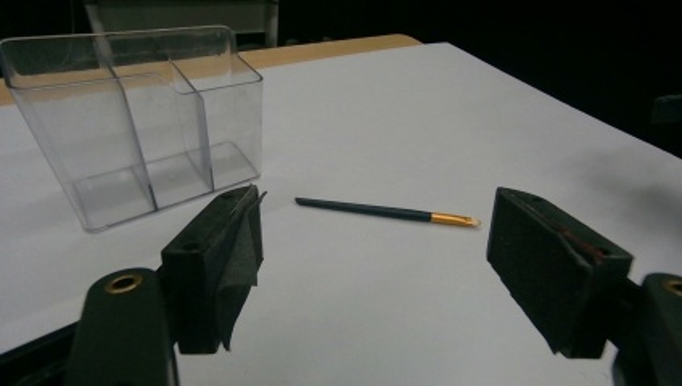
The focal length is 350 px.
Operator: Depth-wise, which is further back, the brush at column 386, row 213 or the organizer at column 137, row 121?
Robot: The brush.
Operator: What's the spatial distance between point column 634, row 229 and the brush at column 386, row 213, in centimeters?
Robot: Approximately 24cm.
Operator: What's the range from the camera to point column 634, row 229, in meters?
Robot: Approximately 0.32m.
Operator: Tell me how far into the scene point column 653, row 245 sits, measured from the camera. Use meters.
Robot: Approximately 0.31m.
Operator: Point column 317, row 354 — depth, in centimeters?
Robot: Approximately 19cm.
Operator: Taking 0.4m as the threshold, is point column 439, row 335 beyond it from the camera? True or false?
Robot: False.
